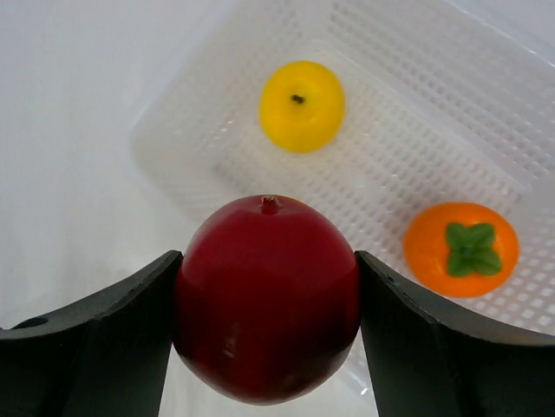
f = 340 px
Comparing how far pixel x=304, y=330 and pixel x=423, y=162 are from the camera, the nearer is pixel x=304, y=330.
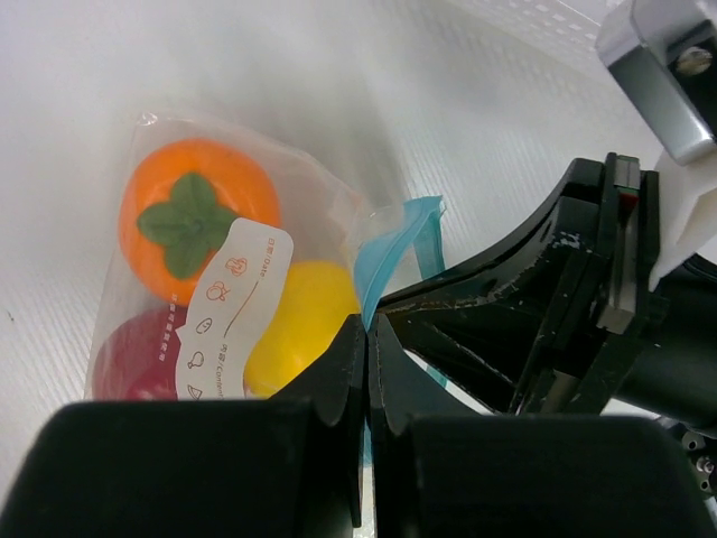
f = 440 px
Comparing how far pixel x=666, y=323 and pixel x=203, y=58 are from the camera, the nearer is pixel x=666, y=323.
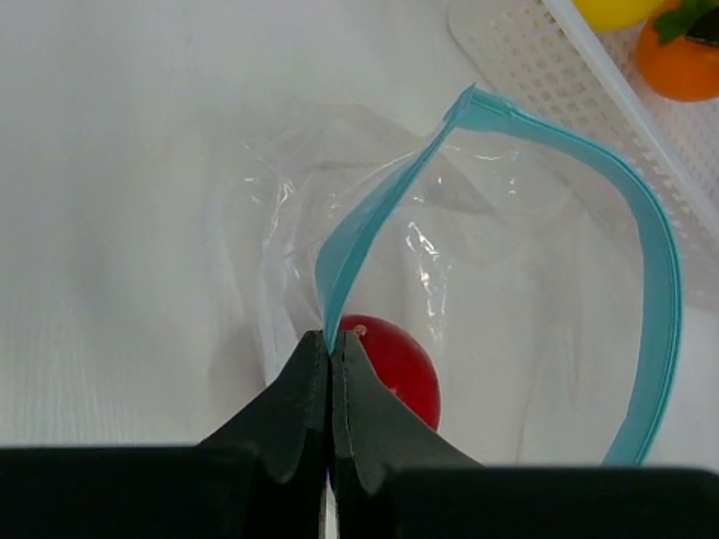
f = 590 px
Comparing how far pixel x=245, y=397 and pixel x=402, y=41 are from the camera, the nearer is pixel x=245, y=397.
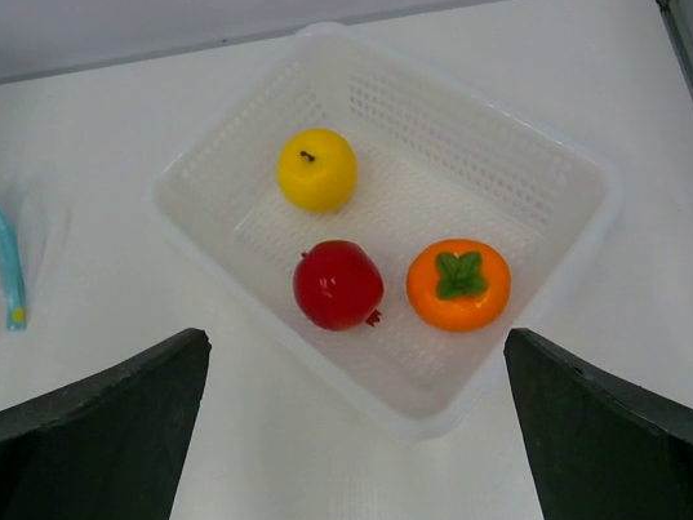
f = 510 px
Comparing how far pixel x=213, y=300 and pixel x=150, y=515 are from the camera, the nearer is pixel x=150, y=515.
